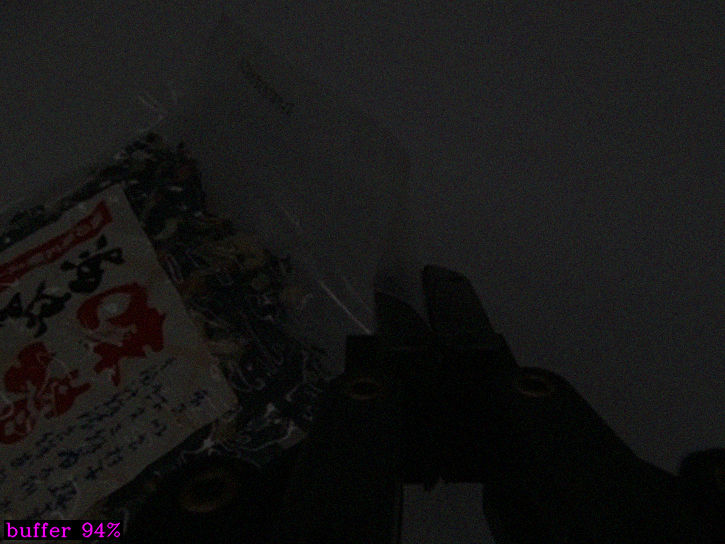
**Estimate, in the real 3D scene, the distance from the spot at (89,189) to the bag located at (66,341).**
About 61 mm.

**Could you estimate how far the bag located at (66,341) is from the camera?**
Maybe 138 mm.

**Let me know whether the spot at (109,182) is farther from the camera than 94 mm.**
Yes

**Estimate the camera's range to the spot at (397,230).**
Roughly 159 mm from the viewpoint.

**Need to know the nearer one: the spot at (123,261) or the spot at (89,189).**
That would be the spot at (123,261).

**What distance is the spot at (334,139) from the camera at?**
Close to 187 mm.

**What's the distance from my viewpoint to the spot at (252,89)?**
About 210 mm.

